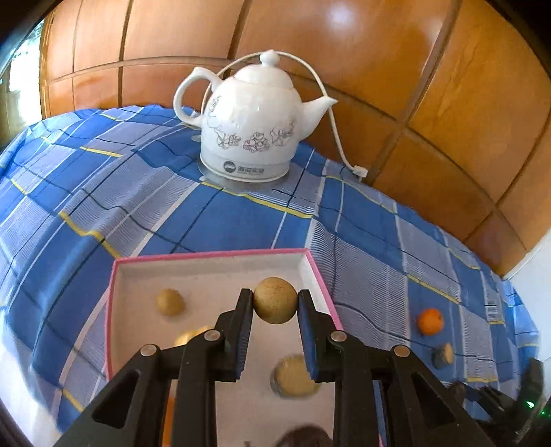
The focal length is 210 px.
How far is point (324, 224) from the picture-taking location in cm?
27.9

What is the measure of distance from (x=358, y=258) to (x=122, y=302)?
270 mm

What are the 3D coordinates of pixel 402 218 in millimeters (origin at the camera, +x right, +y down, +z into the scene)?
(266, -43, 378)

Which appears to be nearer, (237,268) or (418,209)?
(237,268)

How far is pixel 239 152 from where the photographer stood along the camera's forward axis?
0.823 ft

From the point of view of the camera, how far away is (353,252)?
264 millimetres

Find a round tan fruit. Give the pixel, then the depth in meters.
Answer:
[274,300], 0.106 meters

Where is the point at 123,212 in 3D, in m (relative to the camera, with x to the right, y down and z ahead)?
(-0.175, -0.032, 0.200)

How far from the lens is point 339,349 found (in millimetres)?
69

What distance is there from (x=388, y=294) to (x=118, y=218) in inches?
13.59

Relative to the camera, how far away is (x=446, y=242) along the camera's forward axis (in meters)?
0.39

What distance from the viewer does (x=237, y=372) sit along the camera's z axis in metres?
0.07

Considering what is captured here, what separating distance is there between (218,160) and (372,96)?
0.32m

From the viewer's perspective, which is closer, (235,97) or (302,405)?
(302,405)

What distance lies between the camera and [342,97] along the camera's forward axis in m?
0.33

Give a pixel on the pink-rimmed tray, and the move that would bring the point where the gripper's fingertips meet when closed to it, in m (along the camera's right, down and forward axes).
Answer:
(311,264), offset (0.036, -0.011, 0.069)

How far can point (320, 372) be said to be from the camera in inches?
2.48

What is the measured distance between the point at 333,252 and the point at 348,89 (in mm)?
325

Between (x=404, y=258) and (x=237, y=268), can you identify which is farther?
(x=404, y=258)
